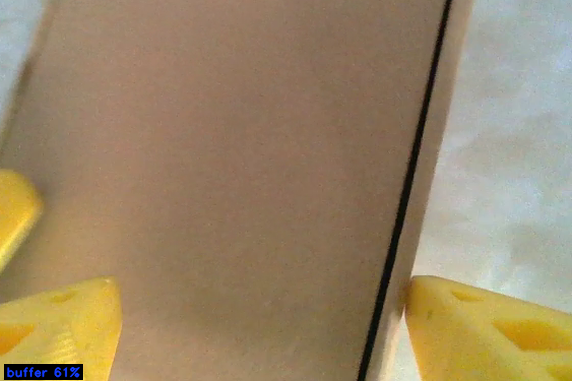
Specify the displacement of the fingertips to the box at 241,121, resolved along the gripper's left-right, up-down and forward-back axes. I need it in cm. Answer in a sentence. The move that takes the tool tip to the box at 241,121, in its own frame, is 0.6 centimetres left, 2.8 centimetres up and 3.9 centimetres forward.
